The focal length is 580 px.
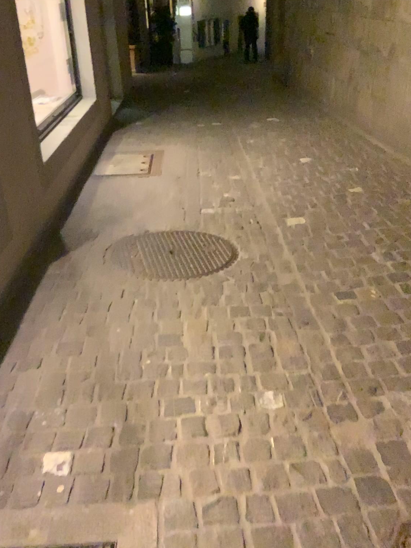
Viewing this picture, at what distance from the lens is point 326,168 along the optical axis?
459cm

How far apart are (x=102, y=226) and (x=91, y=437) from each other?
6.36 ft

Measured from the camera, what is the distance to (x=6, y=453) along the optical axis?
6.19 feet

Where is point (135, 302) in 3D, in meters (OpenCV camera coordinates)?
(-0.33, 0.14, 2.74)

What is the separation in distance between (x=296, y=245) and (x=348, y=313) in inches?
31.8

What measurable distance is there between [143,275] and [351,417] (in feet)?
4.62

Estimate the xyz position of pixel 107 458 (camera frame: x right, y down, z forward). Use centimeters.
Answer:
(-31, 59, 185)

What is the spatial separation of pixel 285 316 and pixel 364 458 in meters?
0.90

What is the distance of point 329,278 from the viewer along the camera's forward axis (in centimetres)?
288

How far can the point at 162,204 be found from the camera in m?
4.02

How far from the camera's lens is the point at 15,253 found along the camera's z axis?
286cm

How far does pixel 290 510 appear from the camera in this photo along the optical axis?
1625 millimetres

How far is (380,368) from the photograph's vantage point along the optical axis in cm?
219

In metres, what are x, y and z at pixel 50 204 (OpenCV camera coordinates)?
(-0.98, -0.44, 3.67)

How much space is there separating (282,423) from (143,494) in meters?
0.53

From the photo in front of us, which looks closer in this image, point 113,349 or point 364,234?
point 113,349

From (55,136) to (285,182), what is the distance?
5.72 ft

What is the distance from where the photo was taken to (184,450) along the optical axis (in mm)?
1868

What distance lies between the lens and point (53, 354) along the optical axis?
7.83ft

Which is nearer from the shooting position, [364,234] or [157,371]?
[157,371]
